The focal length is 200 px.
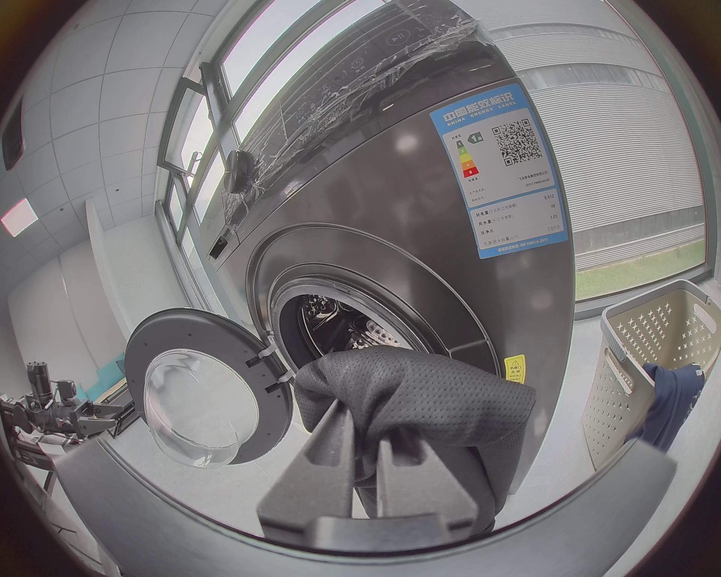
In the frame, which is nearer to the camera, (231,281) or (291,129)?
(291,129)

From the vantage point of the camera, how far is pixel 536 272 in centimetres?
11.0

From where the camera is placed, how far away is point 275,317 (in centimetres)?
33.2

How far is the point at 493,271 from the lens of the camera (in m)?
0.127

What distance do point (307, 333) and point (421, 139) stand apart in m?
0.422

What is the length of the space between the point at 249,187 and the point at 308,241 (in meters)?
0.107

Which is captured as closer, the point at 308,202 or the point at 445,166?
the point at 445,166

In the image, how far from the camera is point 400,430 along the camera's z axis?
0.063 metres

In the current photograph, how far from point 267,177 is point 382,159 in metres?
0.134

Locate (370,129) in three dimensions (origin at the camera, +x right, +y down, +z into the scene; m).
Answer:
(0.008, -0.121, 0.123)

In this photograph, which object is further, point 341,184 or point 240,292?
point 240,292

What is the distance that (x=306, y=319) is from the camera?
430 mm

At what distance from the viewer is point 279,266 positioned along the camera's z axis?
26.6 cm

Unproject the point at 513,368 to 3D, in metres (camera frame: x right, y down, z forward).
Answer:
(0.143, 0.076, 0.145)

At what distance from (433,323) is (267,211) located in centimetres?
22.7

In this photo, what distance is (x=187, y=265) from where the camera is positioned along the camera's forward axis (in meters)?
2.878

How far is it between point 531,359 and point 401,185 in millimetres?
186

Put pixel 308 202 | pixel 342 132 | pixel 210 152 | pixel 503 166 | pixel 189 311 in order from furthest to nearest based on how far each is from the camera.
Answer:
1. pixel 210 152
2. pixel 189 311
3. pixel 308 202
4. pixel 342 132
5. pixel 503 166

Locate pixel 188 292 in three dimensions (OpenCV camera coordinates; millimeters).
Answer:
(-3336, 89, 3010)

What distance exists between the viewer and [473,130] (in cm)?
9.3

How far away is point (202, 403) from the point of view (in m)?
0.297

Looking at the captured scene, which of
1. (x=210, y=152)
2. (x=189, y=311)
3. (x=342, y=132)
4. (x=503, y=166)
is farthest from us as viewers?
(x=210, y=152)

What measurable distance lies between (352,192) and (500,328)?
0.171 meters
